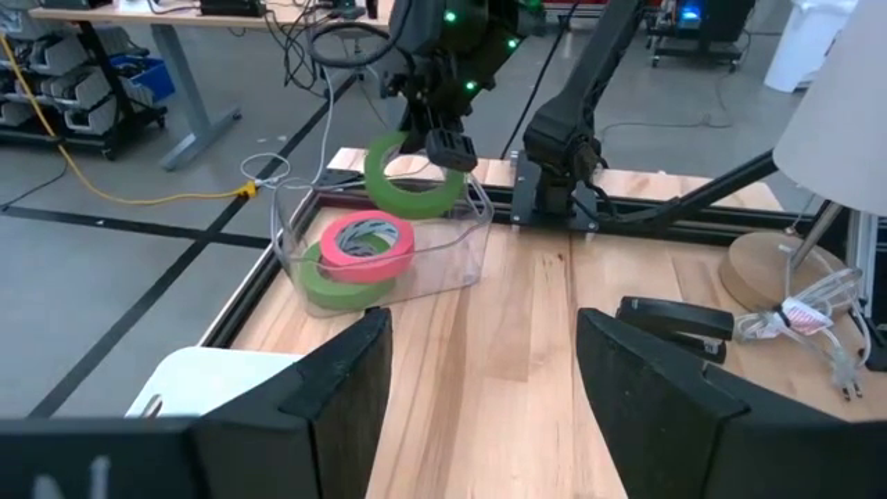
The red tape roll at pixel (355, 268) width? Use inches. 4.6 in, roughly.
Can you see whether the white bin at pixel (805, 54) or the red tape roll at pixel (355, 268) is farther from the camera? The white bin, it's more distant.
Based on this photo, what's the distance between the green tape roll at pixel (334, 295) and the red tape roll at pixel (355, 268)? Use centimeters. It comes to 5.0 cm.
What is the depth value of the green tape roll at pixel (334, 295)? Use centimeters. It's 54.1 cm away.
